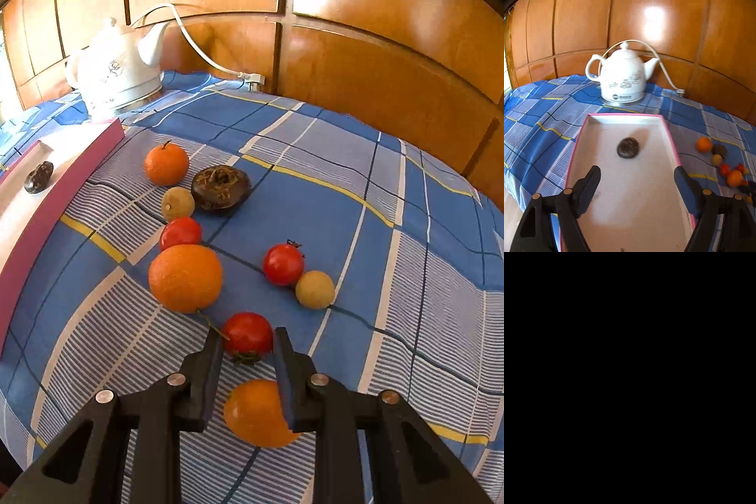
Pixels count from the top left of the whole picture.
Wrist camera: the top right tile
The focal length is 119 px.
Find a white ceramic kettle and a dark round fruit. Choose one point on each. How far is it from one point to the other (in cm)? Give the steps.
White ceramic kettle: pixel (622, 77), depth ~ 30.4 cm
Dark round fruit: pixel (628, 147), depth ~ 21.9 cm
Difference in the image plane ~ 18.5 cm
Depth difference = 30.4 - 21.9 = 8.5 cm
Straight-line distance = sqrt(difference in the image plane**2 + depth difference**2) = sqrt(18.5**2 + 8.5**2) = 20.4 cm
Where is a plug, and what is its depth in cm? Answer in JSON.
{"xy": [680, 92], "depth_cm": 45.9}
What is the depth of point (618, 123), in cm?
30.0
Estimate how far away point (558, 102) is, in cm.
32.4
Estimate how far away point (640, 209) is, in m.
0.162
